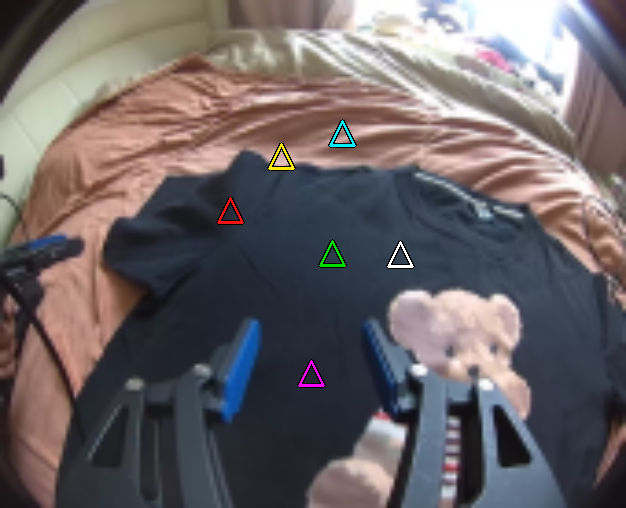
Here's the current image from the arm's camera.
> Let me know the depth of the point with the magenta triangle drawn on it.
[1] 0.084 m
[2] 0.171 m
[2]
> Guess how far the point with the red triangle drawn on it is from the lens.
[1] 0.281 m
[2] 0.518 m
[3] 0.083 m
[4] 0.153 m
[1]
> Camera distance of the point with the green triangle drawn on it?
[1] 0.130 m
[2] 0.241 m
[2]
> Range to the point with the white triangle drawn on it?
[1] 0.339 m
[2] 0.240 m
[2]
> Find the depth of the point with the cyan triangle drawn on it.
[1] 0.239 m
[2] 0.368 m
[2]
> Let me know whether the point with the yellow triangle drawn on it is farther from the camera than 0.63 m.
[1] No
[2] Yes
[1]
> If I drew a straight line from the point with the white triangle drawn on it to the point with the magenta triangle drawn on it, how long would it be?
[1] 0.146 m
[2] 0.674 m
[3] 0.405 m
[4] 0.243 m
[1]
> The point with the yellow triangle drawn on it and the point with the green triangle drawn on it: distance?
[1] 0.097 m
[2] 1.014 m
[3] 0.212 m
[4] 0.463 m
[3]
